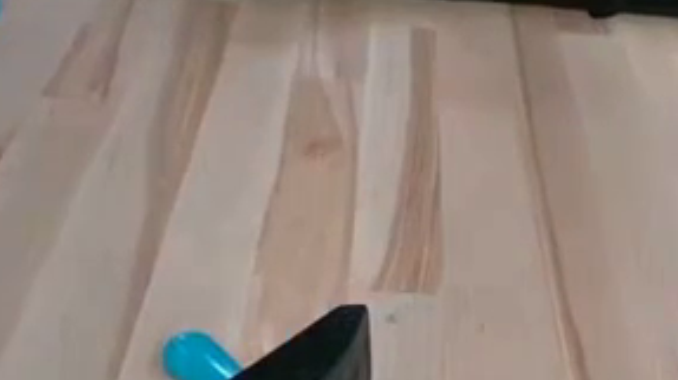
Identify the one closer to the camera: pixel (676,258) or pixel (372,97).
Between pixel (676,258) and pixel (372,97), the lens is nearest to pixel (676,258).
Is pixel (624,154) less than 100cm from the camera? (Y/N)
Y
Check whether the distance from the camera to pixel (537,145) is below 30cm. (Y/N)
N
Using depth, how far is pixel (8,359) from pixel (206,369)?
The real-world distance between pixel (8,359) and pixel (206,369) is approximately 7.7cm.
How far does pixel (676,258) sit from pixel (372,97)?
Pixel (372,97) and pixel (676,258) are 19.8cm apart.
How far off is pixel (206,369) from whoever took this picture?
In this image, the depth of pixel (206,369) is roughly 31.7cm.
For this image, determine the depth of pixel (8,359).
Pixel (8,359) appears at a camera distance of 32.5cm.
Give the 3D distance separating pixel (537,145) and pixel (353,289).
Measured point to point, pixel (537,145) and pixel (353,289) are 15.1cm apart.
